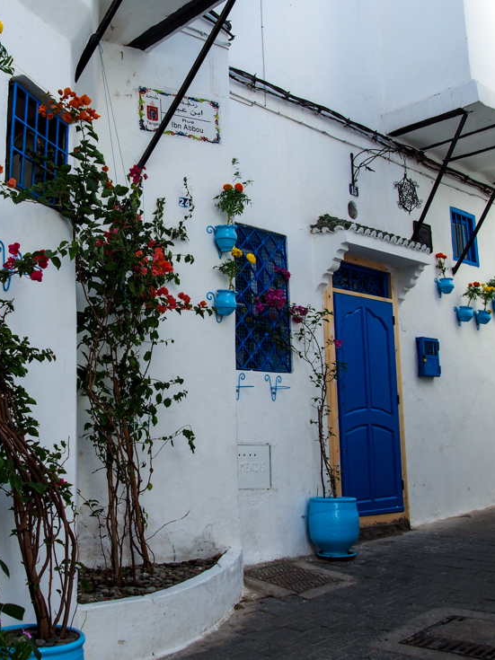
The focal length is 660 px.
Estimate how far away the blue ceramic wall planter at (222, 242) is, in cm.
516.8
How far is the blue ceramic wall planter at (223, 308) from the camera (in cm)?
503.5
